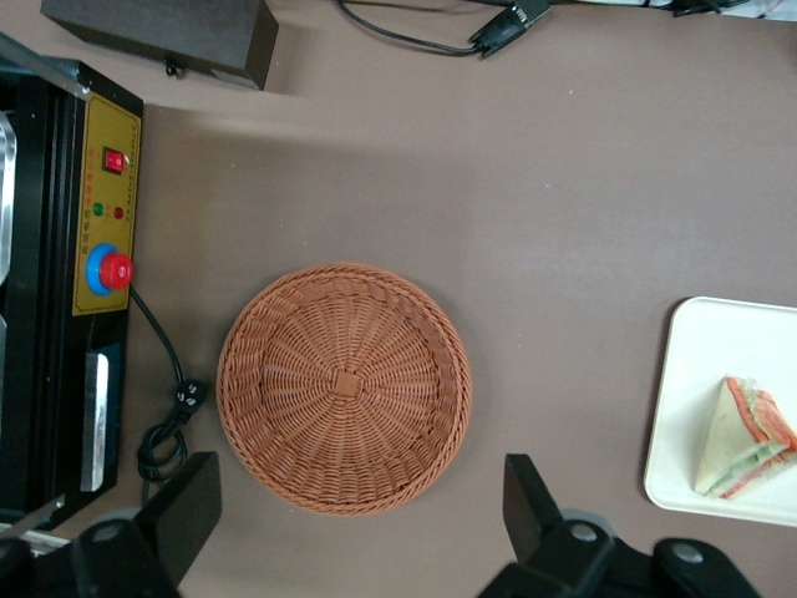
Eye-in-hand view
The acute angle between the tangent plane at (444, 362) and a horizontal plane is 52 deg.
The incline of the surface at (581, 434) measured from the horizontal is 0 deg.
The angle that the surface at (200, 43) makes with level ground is 2 deg.
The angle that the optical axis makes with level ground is 86 deg.
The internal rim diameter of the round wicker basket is 0.274 meters.
